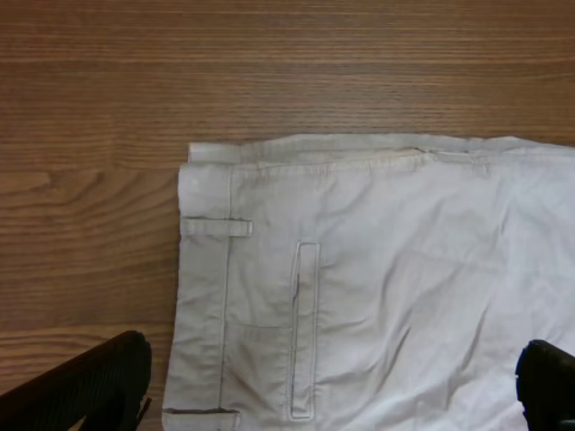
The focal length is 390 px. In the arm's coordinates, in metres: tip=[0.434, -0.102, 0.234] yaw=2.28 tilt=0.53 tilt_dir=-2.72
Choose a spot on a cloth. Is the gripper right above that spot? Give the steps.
Cloth: pixel (392, 253)
Going straight down, the gripper lands at: (290, 268)
Error right in the image ≈ 0.089 m
Error up in the image ≈ 0.013 m
Image right, in the arm's axes = (cos(yaw), sin(yaw)) = (cos(2.28), sin(2.28)) = (-0.651, 0.759)
Image up, in the arm's axes = (-sin(yaw), cos(yaw)) = (-0.759, -0.651)
Move = error right × image right + error up × image up = 0.089 × (-0.651, 0.759) + 0.013 × (-0.759, -0.651) = (-0.068, 0.059) m
New position = tip + move = (0.434, -0.102) + (-0.068, 0.059) = (0.366, -0.043) m
Distance to move = √((-0.068)² + 0.059²) = 0.090 m
Lined up (within 0.02 m)? 0.090 ≥ 0.02, so no
